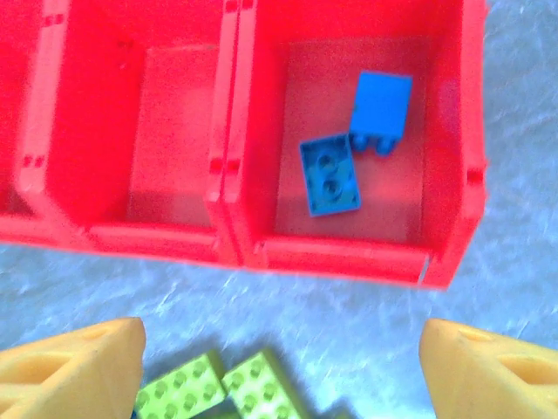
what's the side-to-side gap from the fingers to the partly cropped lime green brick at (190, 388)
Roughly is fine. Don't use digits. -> left by six centimetres
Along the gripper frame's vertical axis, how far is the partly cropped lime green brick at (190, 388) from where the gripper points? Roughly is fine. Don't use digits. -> down by fourteen centimetres
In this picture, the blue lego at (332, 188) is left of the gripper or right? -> right
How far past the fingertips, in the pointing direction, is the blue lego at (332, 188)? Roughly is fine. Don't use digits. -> thirteen centimetres
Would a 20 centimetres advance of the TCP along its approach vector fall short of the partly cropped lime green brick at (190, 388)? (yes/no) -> no
